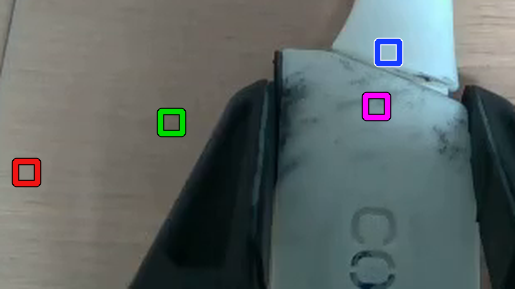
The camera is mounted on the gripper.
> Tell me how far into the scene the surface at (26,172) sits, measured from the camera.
146 mm
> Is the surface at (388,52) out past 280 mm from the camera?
no
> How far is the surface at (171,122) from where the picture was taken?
147 mm
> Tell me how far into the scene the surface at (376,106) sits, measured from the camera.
124 mm
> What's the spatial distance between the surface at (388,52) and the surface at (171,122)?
59 mm
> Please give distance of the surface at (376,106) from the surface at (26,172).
89 mm
